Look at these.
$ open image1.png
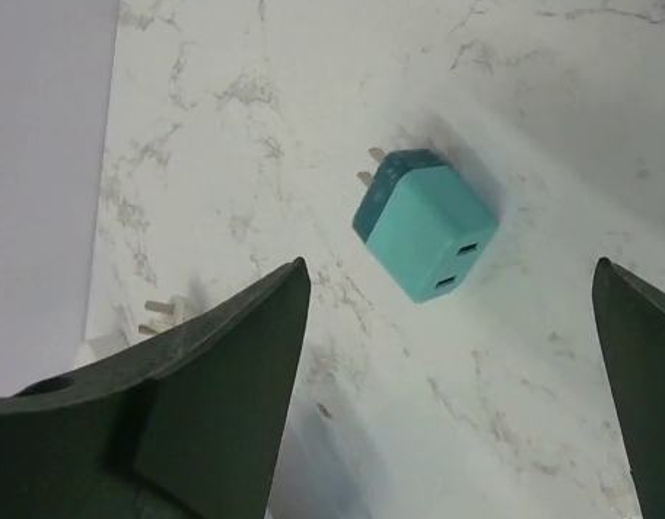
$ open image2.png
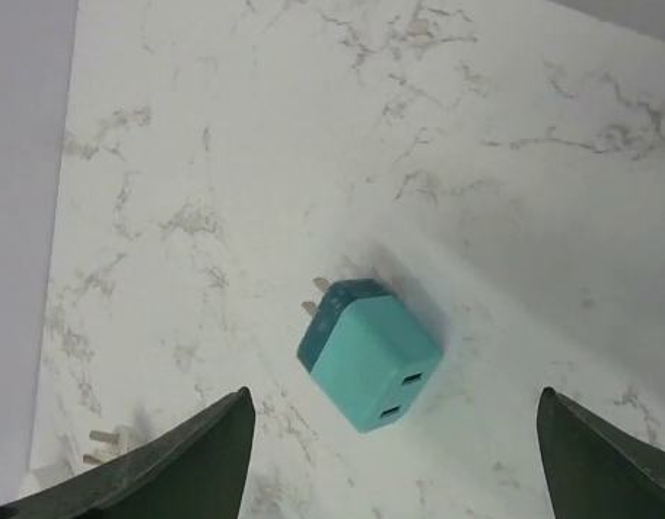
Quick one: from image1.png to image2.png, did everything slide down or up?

Down

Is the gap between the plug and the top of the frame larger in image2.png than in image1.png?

Yes

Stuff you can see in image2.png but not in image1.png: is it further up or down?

Up

